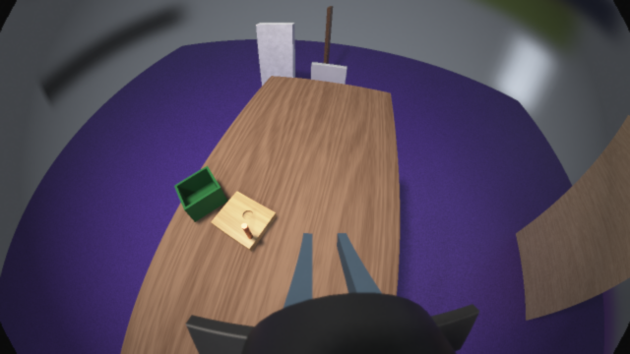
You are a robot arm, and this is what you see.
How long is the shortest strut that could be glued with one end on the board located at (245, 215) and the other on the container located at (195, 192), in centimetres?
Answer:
1.2
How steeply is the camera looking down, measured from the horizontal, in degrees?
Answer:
52
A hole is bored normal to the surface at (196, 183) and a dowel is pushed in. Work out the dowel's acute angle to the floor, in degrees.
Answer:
1
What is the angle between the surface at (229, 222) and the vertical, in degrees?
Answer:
90
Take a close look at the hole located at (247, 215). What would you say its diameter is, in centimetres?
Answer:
2.3
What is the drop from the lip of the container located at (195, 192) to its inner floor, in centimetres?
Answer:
5.0
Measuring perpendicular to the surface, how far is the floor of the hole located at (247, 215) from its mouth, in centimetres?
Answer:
0.6
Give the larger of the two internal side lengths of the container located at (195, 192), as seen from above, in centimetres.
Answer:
8.2
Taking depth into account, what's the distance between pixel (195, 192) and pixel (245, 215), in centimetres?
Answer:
15.5
